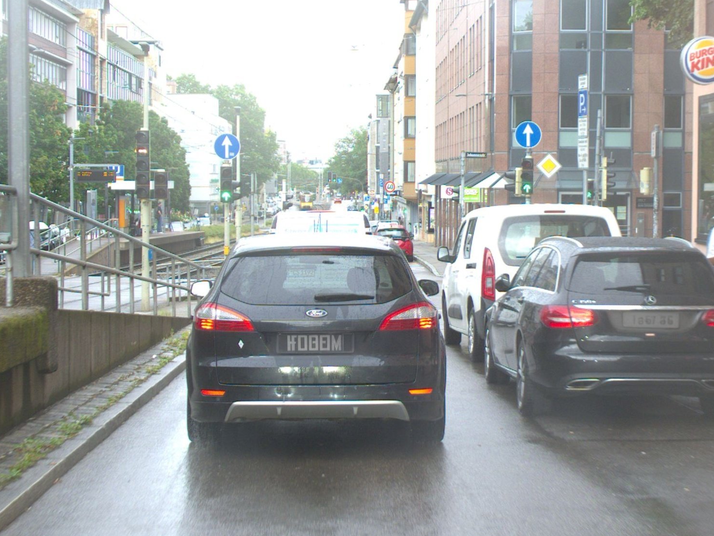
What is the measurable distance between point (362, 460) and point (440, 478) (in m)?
0.56

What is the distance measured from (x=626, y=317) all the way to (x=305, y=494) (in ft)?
10.9

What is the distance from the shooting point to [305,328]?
1053cm

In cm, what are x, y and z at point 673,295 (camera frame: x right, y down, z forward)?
(242, 21, 1263)

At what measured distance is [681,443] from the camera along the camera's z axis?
12422 millimetres

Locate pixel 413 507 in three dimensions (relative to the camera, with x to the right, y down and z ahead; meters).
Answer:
(0.34, 1.42, 9.89)

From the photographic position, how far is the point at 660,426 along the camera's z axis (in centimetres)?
1269

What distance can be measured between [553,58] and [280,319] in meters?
46.9

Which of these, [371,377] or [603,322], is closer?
[371,377]

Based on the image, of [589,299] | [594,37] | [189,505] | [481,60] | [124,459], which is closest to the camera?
[189,505]

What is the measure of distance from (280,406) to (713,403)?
14.3 feet

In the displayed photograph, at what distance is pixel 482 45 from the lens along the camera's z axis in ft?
234

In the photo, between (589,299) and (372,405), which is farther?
(589,299)

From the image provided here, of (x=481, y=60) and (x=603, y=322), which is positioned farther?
(x=481, y=60)

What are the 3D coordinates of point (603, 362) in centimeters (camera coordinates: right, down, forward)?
(189, 72, 1267)

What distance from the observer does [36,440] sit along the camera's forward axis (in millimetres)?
11245

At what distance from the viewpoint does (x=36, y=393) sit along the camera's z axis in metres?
11.9

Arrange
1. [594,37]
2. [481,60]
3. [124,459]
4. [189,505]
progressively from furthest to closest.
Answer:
[481,60] > [594,37] > [124,459] > [189,505]

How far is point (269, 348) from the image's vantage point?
10514 mm

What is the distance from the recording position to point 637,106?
63.8 metres

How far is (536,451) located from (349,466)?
7.48 feet

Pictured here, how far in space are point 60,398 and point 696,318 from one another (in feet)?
16.3

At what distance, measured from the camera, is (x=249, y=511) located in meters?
9.11
